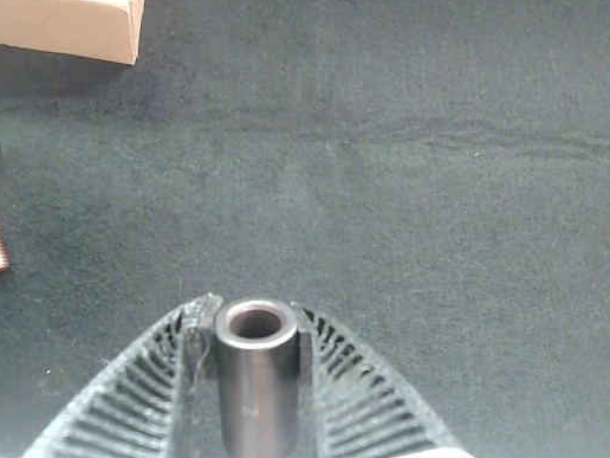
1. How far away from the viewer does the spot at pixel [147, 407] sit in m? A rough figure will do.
Approx. 0.09 m.
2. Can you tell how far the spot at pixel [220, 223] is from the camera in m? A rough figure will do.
Approx. 0.23 m.
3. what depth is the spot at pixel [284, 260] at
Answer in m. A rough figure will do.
Approx. 0.24 m.
